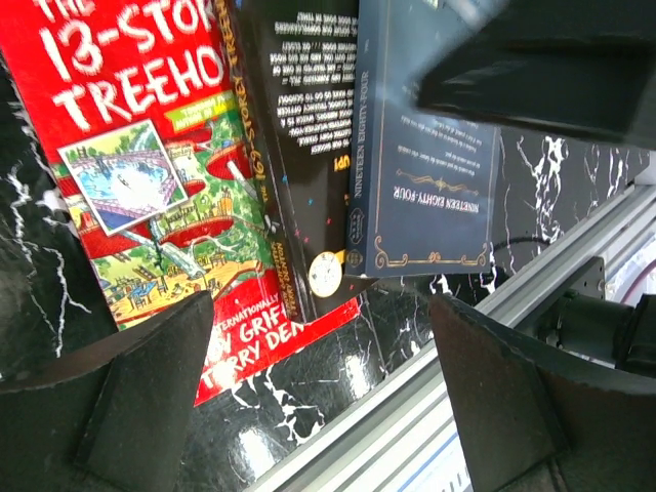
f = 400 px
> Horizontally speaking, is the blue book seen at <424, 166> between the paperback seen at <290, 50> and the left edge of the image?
No.
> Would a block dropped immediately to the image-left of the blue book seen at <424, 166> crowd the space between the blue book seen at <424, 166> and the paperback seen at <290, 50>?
Yes.
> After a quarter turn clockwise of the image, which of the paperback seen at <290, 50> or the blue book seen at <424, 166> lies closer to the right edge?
The paperback.
